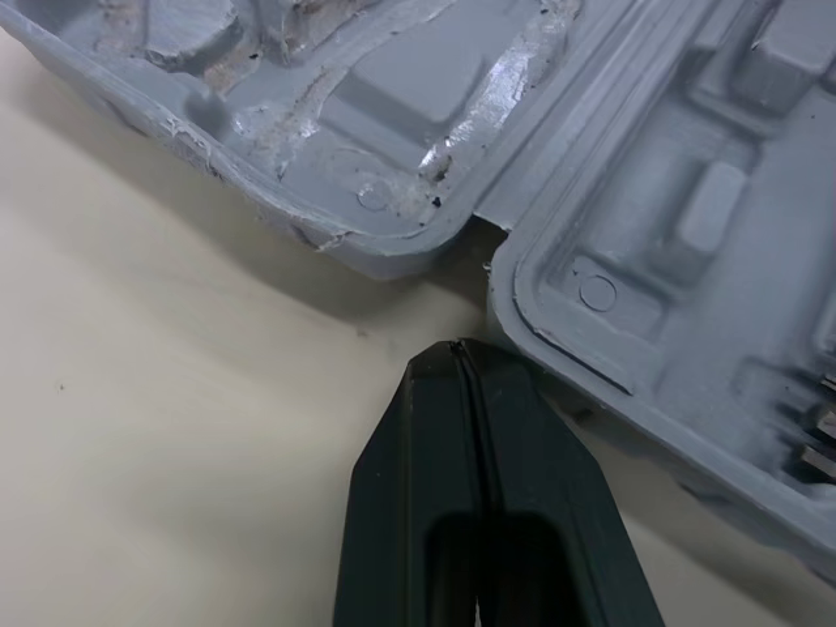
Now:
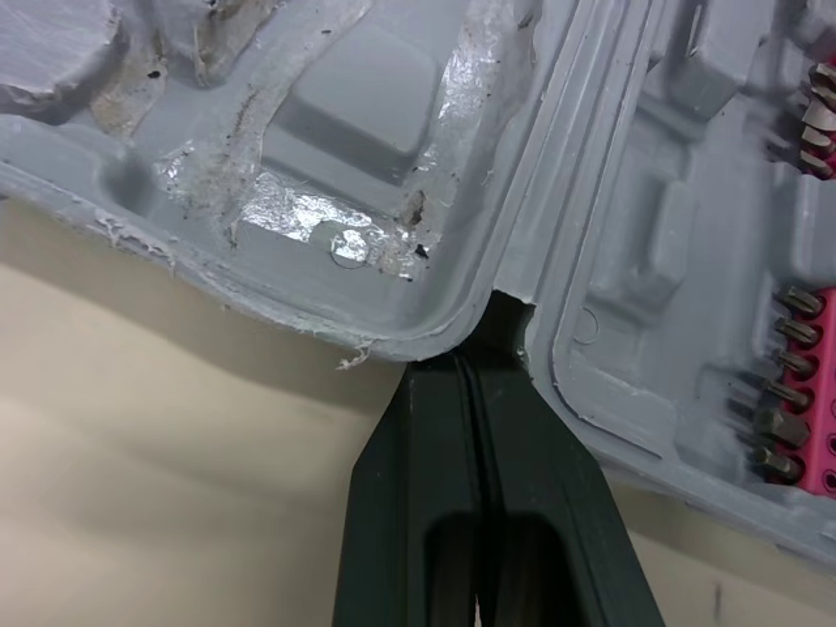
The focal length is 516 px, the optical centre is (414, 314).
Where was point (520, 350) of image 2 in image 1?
moved
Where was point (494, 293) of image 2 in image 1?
moved
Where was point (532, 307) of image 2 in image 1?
moved
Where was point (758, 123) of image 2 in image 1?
out of view
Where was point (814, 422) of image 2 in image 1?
out of view
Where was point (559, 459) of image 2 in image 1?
on the gripper
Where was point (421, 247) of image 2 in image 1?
moved
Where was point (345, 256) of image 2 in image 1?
moved
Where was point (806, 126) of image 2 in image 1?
out of view
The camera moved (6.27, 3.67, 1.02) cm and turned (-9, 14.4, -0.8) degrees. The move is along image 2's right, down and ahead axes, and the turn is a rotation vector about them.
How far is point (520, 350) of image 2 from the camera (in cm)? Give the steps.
Same point in image 1: it moved, so can't triangulate
Depth ≈ 8.5 cm
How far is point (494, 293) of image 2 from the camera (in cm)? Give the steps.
Same point in image 1: it moved, so can't triangulate
Depth ≈ 8.8 cm
